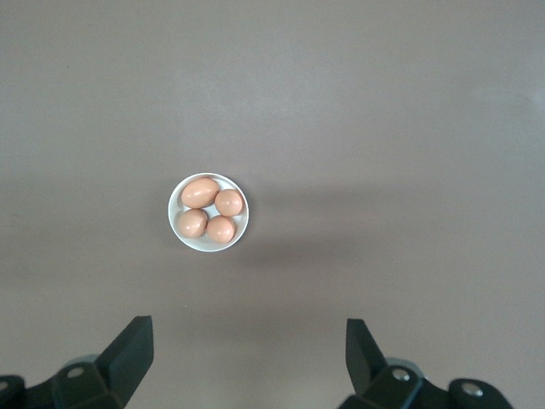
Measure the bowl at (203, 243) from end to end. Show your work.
Actual span ≈ 12.1 cm
Opposite edges: (168, 212), (248, 212)
Span in pixels = 248 − 168 = 80 px
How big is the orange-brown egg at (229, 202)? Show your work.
Actual span ≈ 4.2 cm
Opposite edges: (215, 202), (243, 202)
Span in pixels = 243 − 215 = 28 px
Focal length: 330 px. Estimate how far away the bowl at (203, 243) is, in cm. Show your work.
Distance = focal length × actual span ÷ span in pixels = 330 × 12.1 ÷ 80 = 49.9 cm
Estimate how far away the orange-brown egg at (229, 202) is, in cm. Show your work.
Distance = focal length × actual span ÷ span in pixels = 330 × 4.2 ÷ 28 = 49.5 cm
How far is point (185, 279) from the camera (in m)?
0.55
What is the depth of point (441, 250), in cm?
54.3
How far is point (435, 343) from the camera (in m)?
0.57
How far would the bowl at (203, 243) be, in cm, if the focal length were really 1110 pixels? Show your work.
Distance = focal length × actual span ÷ span in pixels = 1110 × 12.1 ÷ 80 = 167.9 cm
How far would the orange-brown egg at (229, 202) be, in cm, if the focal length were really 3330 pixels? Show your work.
Distance = focal length × actual span ÷ span in pixels = 3330 × 4.2 ÷ 28 = 499.5 cm
